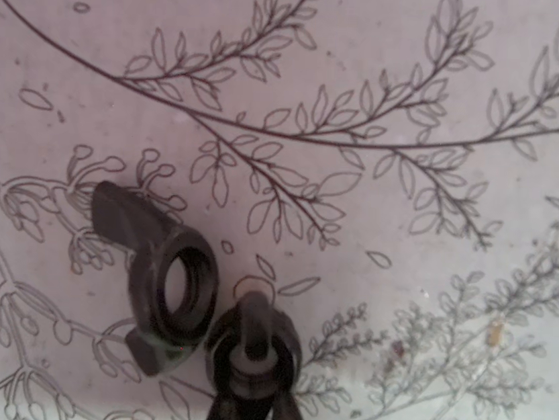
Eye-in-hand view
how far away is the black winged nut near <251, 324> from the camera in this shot About 95 millimetres
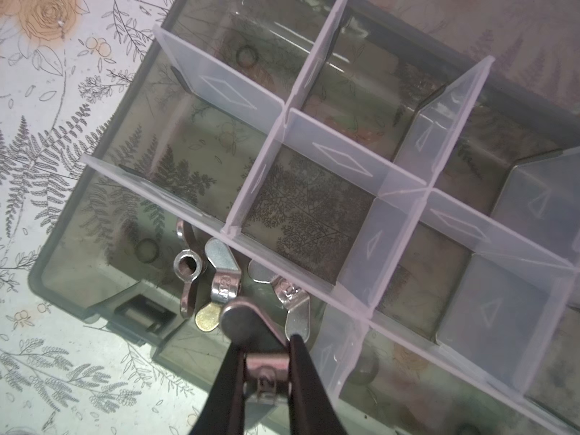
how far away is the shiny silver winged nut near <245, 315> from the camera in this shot About 90 millimetres
